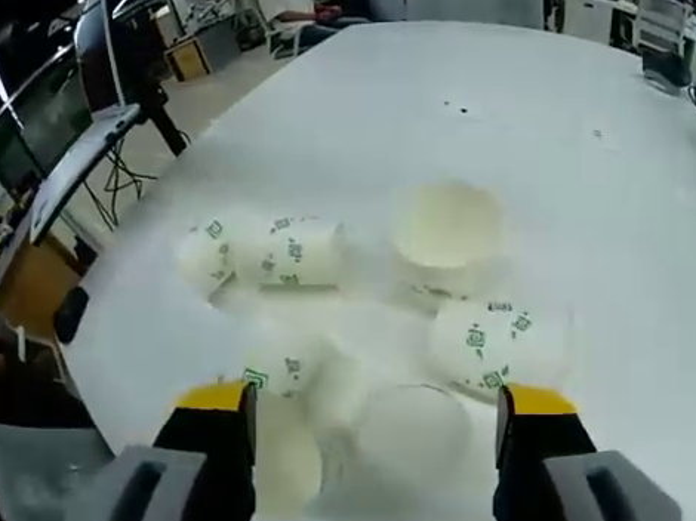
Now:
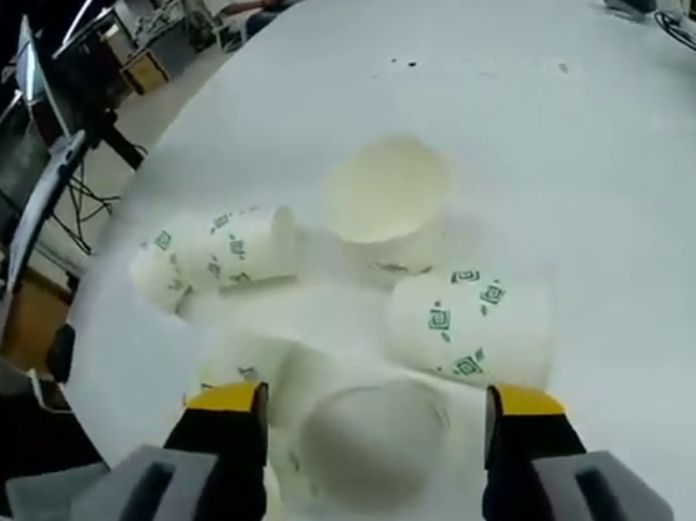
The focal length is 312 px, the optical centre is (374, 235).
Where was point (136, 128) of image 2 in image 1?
[178, 113]
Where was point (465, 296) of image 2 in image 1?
[499, 322]
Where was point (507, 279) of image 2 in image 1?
[534, 312]
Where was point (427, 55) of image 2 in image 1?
[478, 102]
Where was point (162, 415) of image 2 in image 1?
[177, 394]
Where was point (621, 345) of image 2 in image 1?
[616, 385]
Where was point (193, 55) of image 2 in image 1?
[237, 53]
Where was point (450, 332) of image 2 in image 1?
[484, 349]
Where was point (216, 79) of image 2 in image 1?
[270, 84]
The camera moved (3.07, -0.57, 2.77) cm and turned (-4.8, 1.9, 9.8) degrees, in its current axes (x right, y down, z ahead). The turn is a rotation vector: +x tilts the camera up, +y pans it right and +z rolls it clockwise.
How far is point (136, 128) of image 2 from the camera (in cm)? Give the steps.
In image 1: (178, 113)
Lens distortion: too large to triangulate
Estimated depth ≈ 270.6 cm
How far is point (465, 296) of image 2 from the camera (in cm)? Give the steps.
In image 1: (499, 322)
Lens distortion: too large to triangulate
Estimated depth ≈ 14.6 cm
